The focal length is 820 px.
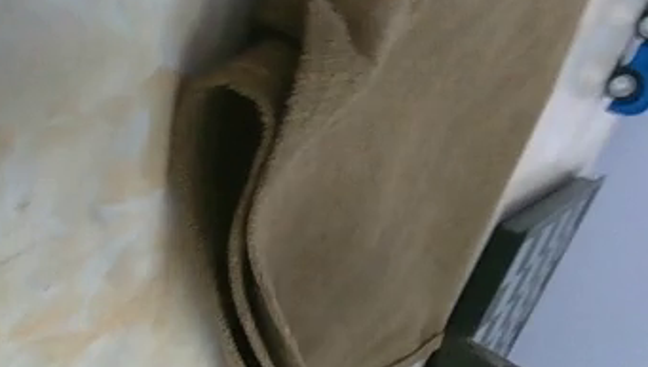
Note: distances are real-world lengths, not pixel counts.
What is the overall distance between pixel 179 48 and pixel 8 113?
43 millimetres

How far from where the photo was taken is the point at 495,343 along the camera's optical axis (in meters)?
0.723

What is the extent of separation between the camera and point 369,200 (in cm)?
27.0

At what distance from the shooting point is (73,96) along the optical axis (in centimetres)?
13.9

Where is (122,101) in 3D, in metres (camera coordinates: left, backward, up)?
(0.038, -0.152, 0.015)

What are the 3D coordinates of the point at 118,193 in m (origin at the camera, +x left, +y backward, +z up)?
(0.042, -0.165, -0.002)

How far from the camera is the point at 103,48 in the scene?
0.462 ft

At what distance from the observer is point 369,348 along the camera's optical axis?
36.3 cm

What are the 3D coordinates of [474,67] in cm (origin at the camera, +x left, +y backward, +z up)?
(-4.8, -28.3, 3.7)

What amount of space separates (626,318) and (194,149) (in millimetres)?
830

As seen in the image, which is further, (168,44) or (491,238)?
(491,238)

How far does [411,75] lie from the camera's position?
0.246 m

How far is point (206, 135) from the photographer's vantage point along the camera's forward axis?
17.9cm

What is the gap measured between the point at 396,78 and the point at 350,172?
29 millimetres

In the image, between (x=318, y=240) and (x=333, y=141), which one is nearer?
(x=333, y=141)

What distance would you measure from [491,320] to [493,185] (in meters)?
0.278

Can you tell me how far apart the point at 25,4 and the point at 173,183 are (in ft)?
0.223

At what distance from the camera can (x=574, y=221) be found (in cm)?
81.3

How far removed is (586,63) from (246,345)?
0.426 m

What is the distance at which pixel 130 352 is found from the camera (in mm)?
201

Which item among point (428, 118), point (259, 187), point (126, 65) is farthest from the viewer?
point (428, 118)

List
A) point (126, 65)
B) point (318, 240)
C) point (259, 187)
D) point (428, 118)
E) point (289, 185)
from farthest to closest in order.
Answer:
point (428, 118) → point (318, 240) → point (289, 185) → point (259, 187) → point (126, 65)
